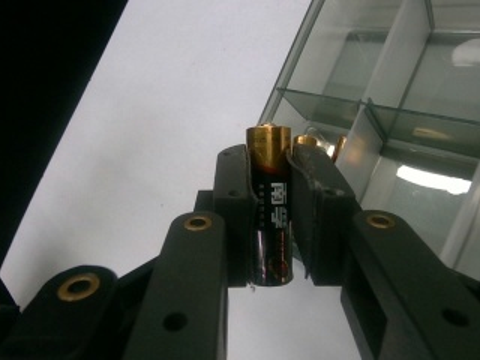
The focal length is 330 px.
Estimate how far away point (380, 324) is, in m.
0.067
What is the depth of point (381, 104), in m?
0.152
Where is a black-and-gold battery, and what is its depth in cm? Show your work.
Pixel: (266, 137)
Edges: (268, 125), (270, 285)
Size in pixels = sqrt((270 - 268)**2 + (285 - 125)**2) = 160 px
Physical size ~ 4.6 cm
Depth = focal length * physical size / size in pixels = 330 * 4.6 / 160 = 9.5 cm
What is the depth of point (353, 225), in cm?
7.4
